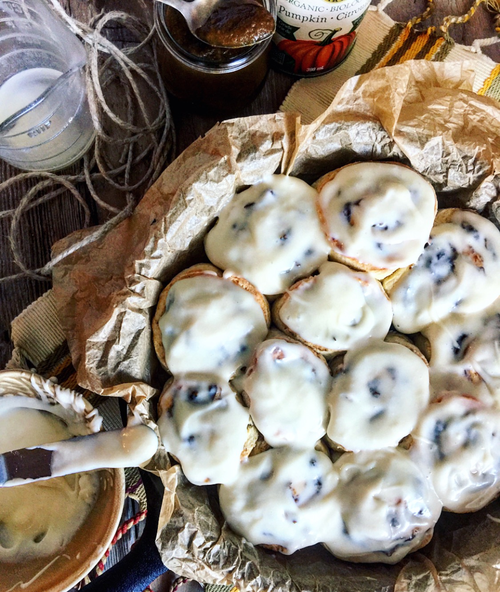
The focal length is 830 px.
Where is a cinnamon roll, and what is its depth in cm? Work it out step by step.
Position in the image: (270, 234)
Edges: (220, 267), (314, 199)
Apparent size = √((314 - 220)² + (267 - 199)²) = 116 px
Real size ≈ 7.0 cm
Depth = focal length · real size / apparent size = 830 · 7.0 / 116 = 50.1 cm
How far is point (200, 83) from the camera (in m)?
0.53
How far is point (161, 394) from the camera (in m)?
0.50
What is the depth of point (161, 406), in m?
0.49
